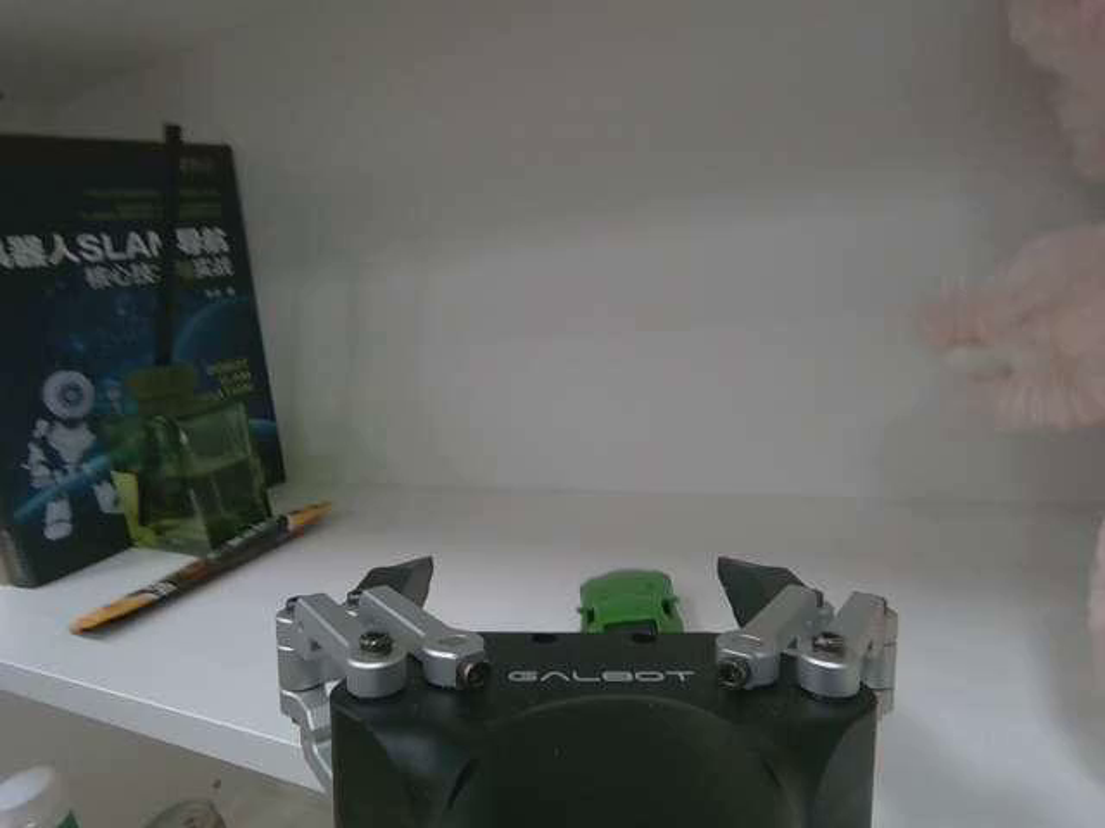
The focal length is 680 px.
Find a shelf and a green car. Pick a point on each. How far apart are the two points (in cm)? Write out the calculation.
Shelf: pixel (967, 690), depth: about 21.5 cm
Green car: pixel (625, 601), depth: about 24.8 cm
Difference across the image: about 10.8 cm
Depth difference = 24.8 - 21.5 = 3.3 cm
Distance = sqrt(difference across the image^2 + depth difference^2) = sqrt(10.8^2 + 3.3^2) = 11.3 cm
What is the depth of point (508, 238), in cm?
40.5
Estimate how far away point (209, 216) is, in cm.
47.0
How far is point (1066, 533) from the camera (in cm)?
29.5
